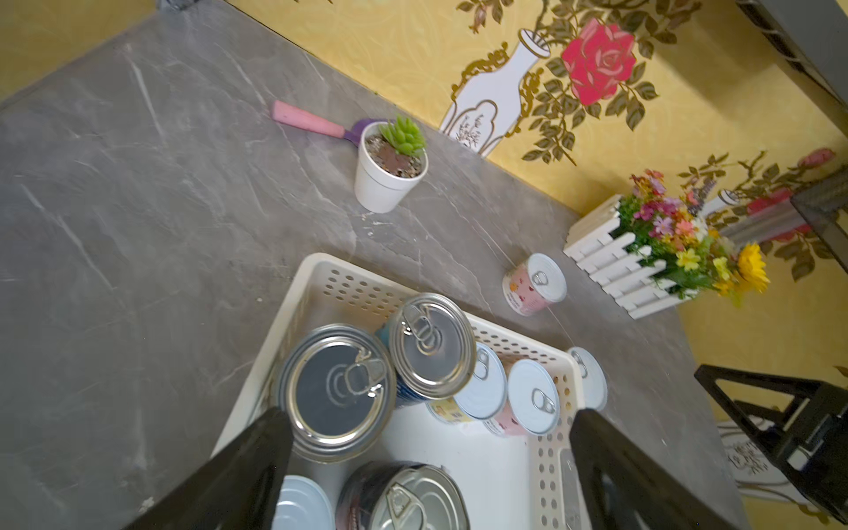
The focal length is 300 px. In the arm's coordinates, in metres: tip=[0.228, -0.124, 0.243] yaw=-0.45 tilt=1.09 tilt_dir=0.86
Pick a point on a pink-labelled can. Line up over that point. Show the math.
Pink-labelled can: at (534, 282)
Spot straight below the gripper: (338, 439)
Error right in the picture ≈ 0.267 m
Error up in the picture ≈ 0.192 m
Picture right, in the arm's axes = (cos(yaw), sin(yaw)) = (cos(-0.45), sin(-0.45)) = (0.900, -0.435)
Picture up, in the arm's axes = (-sin(yaw), cos(yaw)) = (0.435, 0.900)
Move = error right × picture right + error up × picture up = 0.267 × (0.900, -0.435) + 0.192 × (0.435, 0.900) = (0.324, 0.057) m
Goal = tip + move = (0.228, -0.124) + (0.324, 0.057) = (0.552, -0.067) m
Length of the move = √(0.324² + 0.057²) = 0.329 m
Lined up before moving (within 0.02 m)? 0.329 ≥ 0.02, so no
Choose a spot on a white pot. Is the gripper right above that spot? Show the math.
White pot: at (381, 188)
Spot straight below the gripper: (338, 439)
Error right in the picture ≈ 0.026 m
Error up in the picture ≈ 0.266 m
Picture right, in the arm's axes = (cos(yaw), sin(yaw)) = (cos(-0.45), sin(-0.45)) = (0.900, -0.435)
Picture up, in the arm's axes = (-sin(yaw), cos(yaw)) = (0.435, 0.900)
Move = error right × picture right + error up × picture up = 0.026 × (0.900, -0.435) + 0.266 × (0.435, 0.900) = (0.139, 0.228) m
Goal = tip + move = (0.228, -0.124) + (0.139, 0.228) = (0.367, 0.104) m
Length of the move = √(0.139² + 0.228²) = 0.267 m
Lined up (within 0.02 m)? 0.267 ≥ 0.02, so no
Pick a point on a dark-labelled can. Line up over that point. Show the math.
Dark-labelled can: at (428, 334)
Spot straight below the gripper: (338, 439)
Error right in the picture ≈ 0.067 m
Error up in the picture ≈ 0.077 m
Picture right, in the arm's axes = (cos(yaw), sin(yaw)) = (cos(-0.45), sin(-0.45)) = (0.900, -0.435)
Picture up, in the arm's axes = (-sin(yaw), cos(yaw)) = (0.435, 0.900)
Move = error right × picture right + error up × picture up = 0.067 × (0.900, -0.435) + 0.077 × (0.435, 0.900) = (0.094, 0.040) m
Goal = tip + move = (0.228, -0.124) + (0.094, 0.040) = (0.322, -0.084) m
Length of the move = √(0.094² + 0.040²) = 0.102 m
Lined up before moving (within 0.02 m)? 0.102 ≥ 0.02, so no
